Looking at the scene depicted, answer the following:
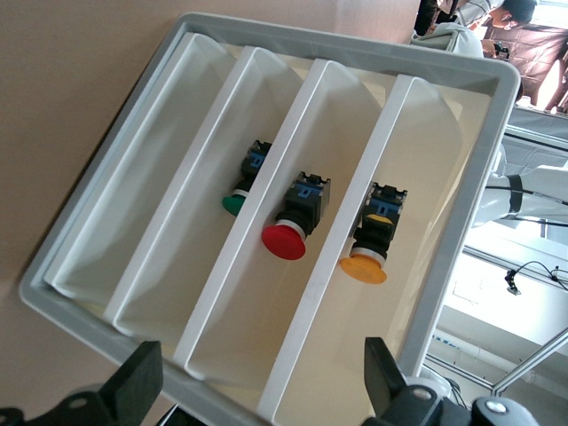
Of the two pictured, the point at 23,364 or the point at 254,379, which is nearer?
the point at 254,379

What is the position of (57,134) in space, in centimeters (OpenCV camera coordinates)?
(-17.2, -6.2, 25.5)

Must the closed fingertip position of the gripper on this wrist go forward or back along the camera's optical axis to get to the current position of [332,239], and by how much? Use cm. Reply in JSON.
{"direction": "forward", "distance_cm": 5.9}

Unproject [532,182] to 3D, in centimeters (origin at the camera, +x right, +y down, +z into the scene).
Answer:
(50.7, -7.1, 70.1)

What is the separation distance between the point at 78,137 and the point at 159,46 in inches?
4.28

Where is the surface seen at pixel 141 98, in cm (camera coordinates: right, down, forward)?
(-12.5, -10.2, 29.4)

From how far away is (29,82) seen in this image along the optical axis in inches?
8.96

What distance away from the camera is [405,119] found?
10.61 inches

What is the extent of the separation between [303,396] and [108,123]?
269mm

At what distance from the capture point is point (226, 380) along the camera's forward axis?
0.744 ft

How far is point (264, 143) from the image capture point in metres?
0.347

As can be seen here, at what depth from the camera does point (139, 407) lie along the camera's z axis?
128 mm

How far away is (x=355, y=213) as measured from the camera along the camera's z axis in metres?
0.225

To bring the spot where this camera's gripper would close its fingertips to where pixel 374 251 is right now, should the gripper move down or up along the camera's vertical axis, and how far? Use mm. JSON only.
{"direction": "up", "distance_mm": 35}

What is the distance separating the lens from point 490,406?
0.095m

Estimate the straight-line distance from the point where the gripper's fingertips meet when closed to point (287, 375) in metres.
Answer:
0.054

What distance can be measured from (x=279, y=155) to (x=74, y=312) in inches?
7.47

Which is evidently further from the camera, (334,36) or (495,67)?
(334,36)

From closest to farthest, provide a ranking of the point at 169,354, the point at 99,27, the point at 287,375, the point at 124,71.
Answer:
the point at 287,375 < the point at 169,354 < the point at 99,27 < the point at 124,71

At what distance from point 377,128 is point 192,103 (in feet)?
0.576

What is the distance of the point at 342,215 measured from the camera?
0.739ft

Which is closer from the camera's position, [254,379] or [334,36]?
[254,379]

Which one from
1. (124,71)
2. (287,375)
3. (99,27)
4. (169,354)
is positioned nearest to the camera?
(287,375)

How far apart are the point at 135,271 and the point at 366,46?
237 mm

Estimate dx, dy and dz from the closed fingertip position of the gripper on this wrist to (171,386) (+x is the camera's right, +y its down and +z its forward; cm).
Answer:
(-6.2, 4.4, 5.0)

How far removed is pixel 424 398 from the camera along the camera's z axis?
101 mm

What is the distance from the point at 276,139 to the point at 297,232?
76 mm
